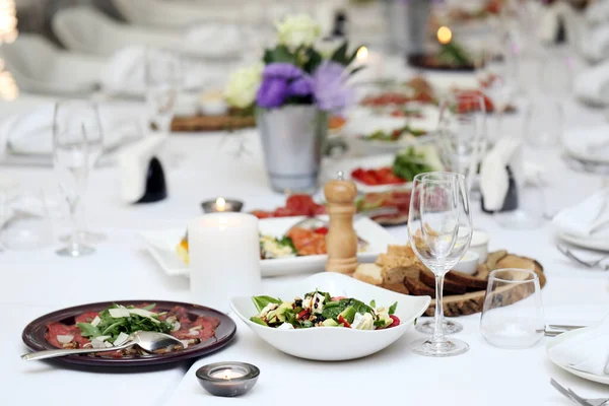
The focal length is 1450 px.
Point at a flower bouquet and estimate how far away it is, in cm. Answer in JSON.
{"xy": [295, 99], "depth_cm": 251.5}
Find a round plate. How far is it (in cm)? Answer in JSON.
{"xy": [151, 359], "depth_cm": 164.0}
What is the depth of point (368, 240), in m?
2.136
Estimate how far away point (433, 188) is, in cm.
167.8
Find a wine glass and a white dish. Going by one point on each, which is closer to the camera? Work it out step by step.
Wine glass: pixel (438, 243), depth ≈ 166.7 cm
White dish: pixel (268, 267), depth ≈ 200.1 cm
Depths: 166.7 < 200.1
Closer to the camera: wine glass
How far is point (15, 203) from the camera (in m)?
2.304
